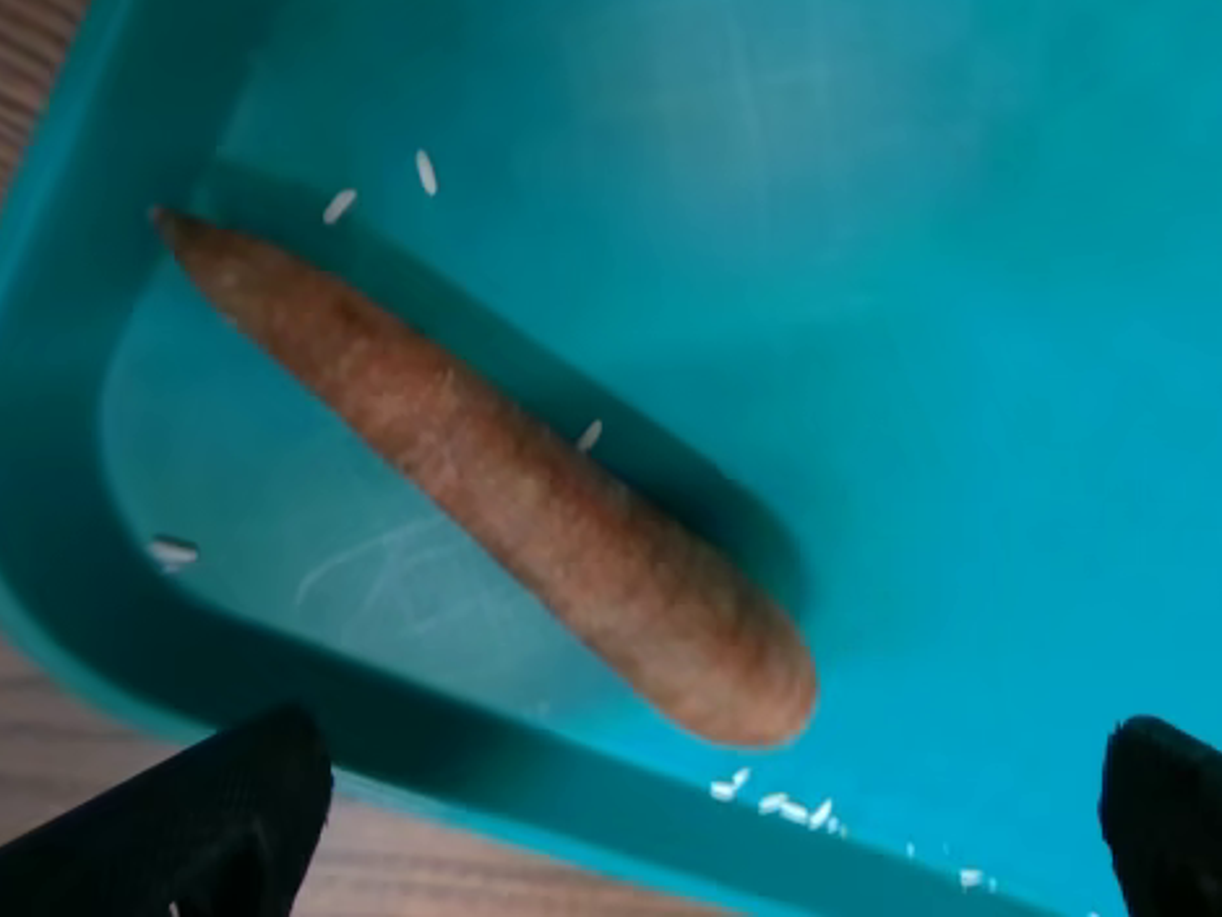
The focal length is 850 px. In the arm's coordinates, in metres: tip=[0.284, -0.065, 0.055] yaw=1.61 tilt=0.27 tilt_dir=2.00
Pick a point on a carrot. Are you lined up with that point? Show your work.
Carrot: pixel (631, 579)
Going straight down, the gripper lands at: (646, 576)
Error right in the picture ~ -0.002 m
Error up in the picture ~ 0.000 m
Picture right, in the arm's axes = (cos(yaw), sin(yaw)) = (cos(1.61), sin(1.61)) = (-0.039, 0.999)
Picture up, in the arm's axes = (-sin(yaw), cos(yaw)) = (-0.999, -0.039)
Move = error right * picture right + error up * picture up = -0.002 * (-0.039, 0.999) + 0.000 * (-0.999, -0.039) = (0.000, -0.002) m
Goal = tip + move = (0.284, -0.065) + (0.000, -0.002) = (0.284, -0.067) m
Distance to move = sqrt(0.000**2 + (-0.002)**2) = 0.002 m
Lined up (within 0.02 m)? 0.002 < 0.02, so yes
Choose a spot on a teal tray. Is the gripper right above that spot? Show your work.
Teal tray: pixel (1020, 277)
Going straight down, the gripper lands at: (646, 576)
Error right in the picture ~ 0.073 m
Error up in the picture ~ 0.041 m
Picture right, in the arm's axes = (cos(yaw), sin(yaw)) = (cos(1.61), sin(1.61)) = (-0.039, 0.999)
Picture up, in the arm's axes = (-sin(yaw), cos(yaw)) = (-0.999, -0.039)
Move = error right * picture right + error up * picture up = 0.073 * (-0.039, 0.999) + 0.041 * (-0.999, -0.039) = (-0.044, 0.071) m
Goal = tip + move = (0.284, -0.065) + (-0.044, 0.071) = (0.240, 0.006) m
Distance to move = sqrt((-0.044)**2 + 0.071**2) = 0.084 m
Lined up (within 0.02 m)? 0.084 >= 0.02, so no
